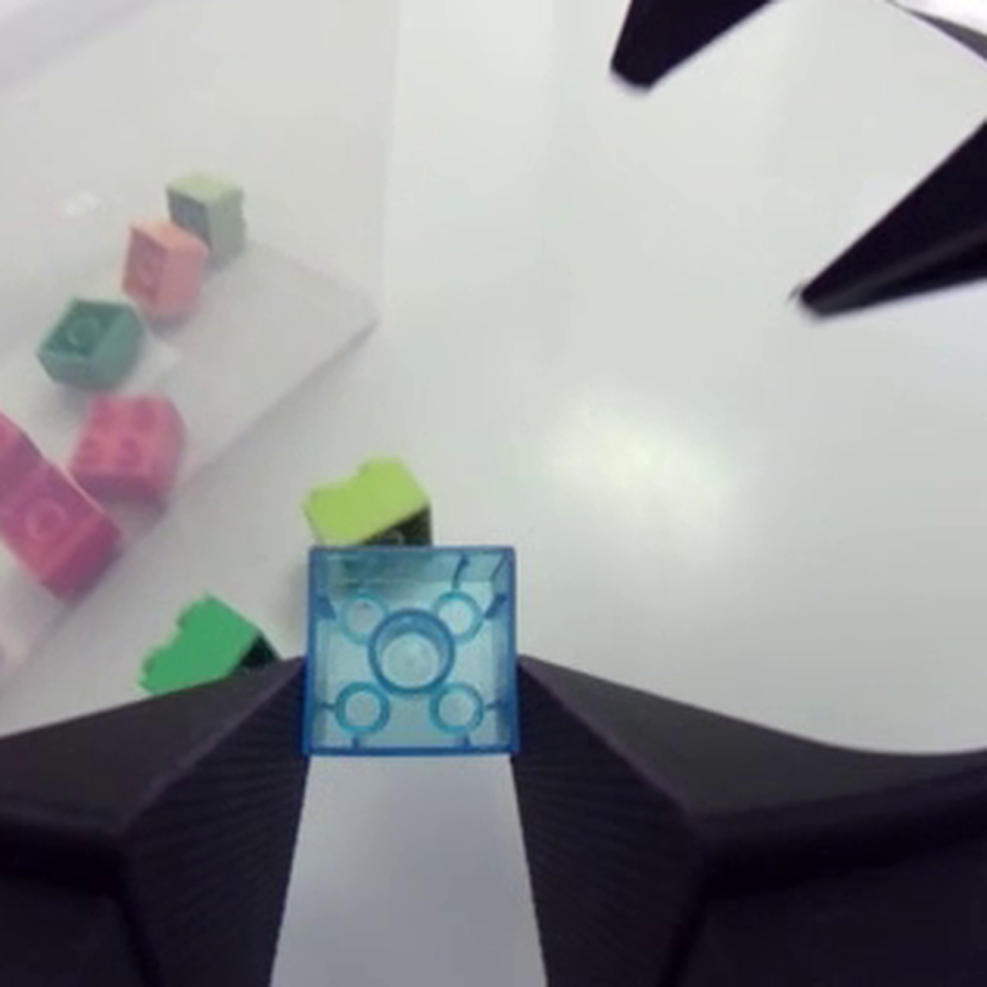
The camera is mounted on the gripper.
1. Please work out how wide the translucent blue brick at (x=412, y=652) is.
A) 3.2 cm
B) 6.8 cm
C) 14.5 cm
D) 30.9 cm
A
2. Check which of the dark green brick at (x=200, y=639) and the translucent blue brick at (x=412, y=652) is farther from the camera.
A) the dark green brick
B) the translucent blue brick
A
